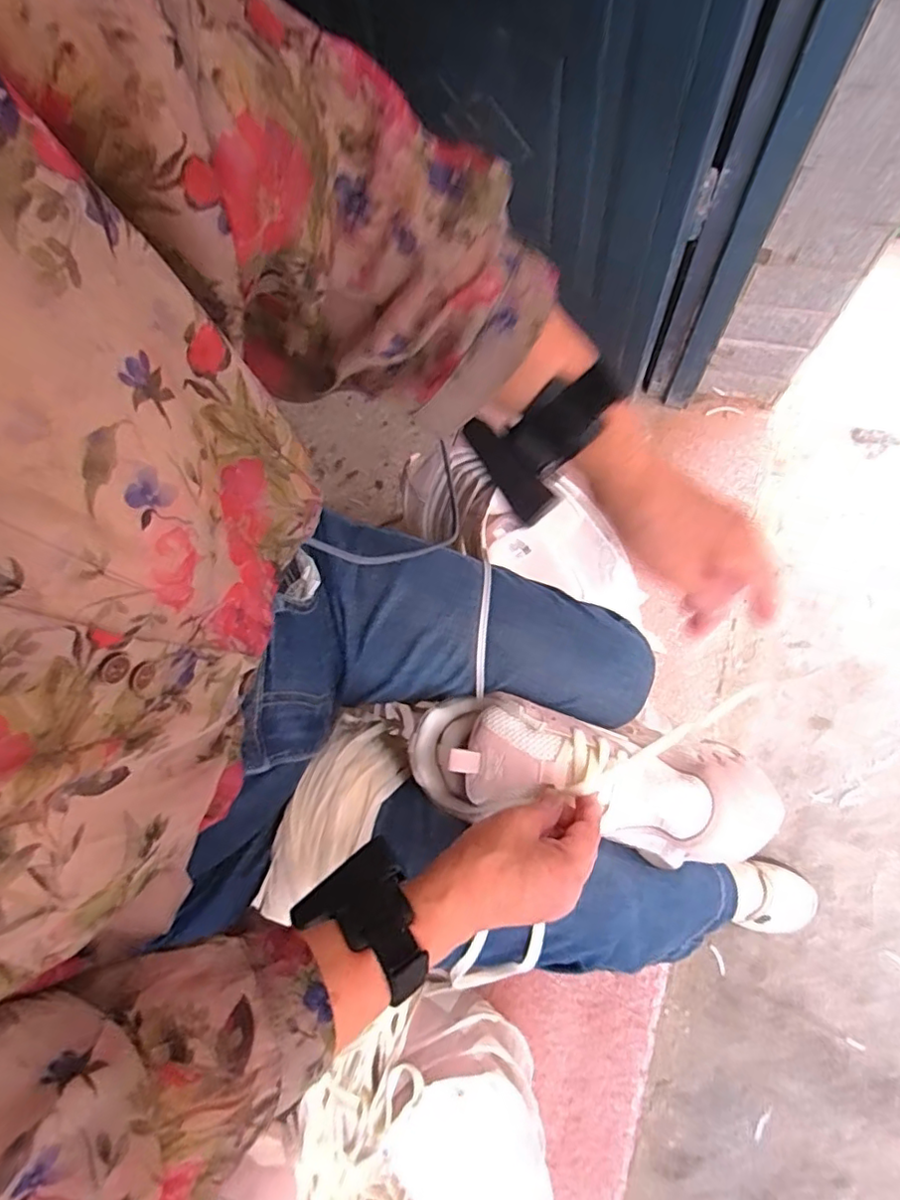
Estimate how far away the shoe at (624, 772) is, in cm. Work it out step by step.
Edge pixels: (410, 734), (782, 824)
Physical span across the line of sight ≈ 28.4 cm
Span in pixels = √((782 - 410)² + (824 - 734)²) = 383 px
Focal length ≈ 590 px
Depth = focal length × physical span / span in pixels = 590 × 28.4 / 383 = 43.7 cm
